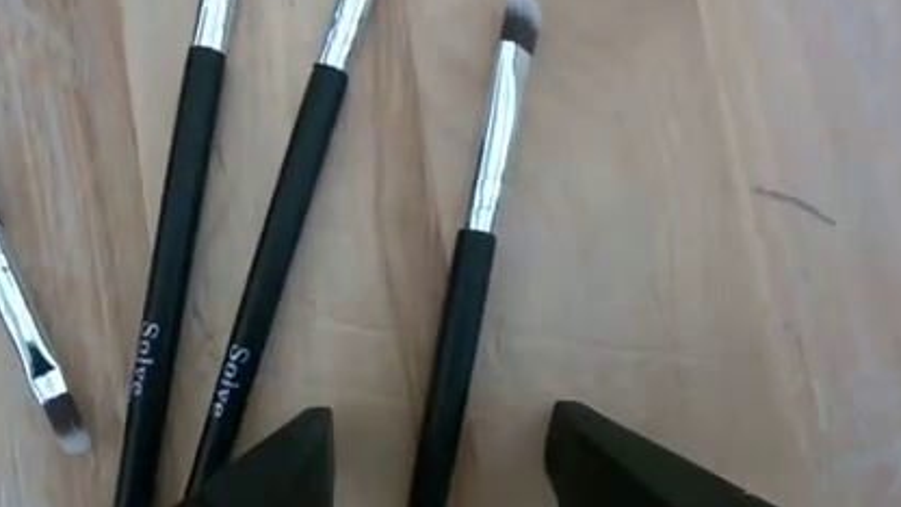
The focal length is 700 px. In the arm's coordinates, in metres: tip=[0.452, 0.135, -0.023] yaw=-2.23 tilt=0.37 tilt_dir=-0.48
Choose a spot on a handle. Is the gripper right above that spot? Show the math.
Handle: at (321, 100)
Going straight down, the gripper lands at: (439, 431)
Offset right in the picture ≈ -0.019 m
Offset up in the picture ≈ 0.050 m
Picture right, in the arm's axes = (cos(yaw), sin(yaw)) = (cos(-2.23), sin(-2.23)) = (-0.612, -0.790)
Picture up, in the arm's axes = (-sin(yaw), cos(yaw)) = (0.790, -0.612)
Move = offset right × picture right + offset up × picture up = -0.019 × (-0.612, -0.790) + 0.050 × (0.790, -0.612) = (0.051, -0.016) m
New position = tip + move = (0.452, 0.135) + (0.051, -0.016) = (0.503, 0.119) m
Distance to move = √(0.051² + (-0.016)²) = 0.053 m
Lined up (within 0.02 m)? 0.053 ≥ 0.02, so no
